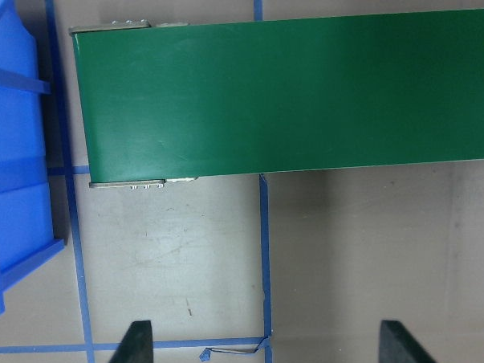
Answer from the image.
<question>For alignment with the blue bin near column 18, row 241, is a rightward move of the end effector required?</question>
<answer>No</answer>
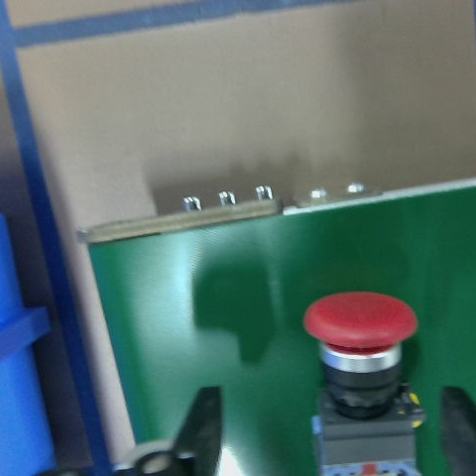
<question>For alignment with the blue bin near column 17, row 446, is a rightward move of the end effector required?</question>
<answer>No</answer>
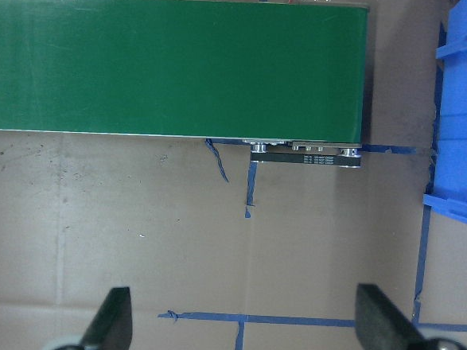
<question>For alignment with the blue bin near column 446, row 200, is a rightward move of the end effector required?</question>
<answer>Yes</answer>
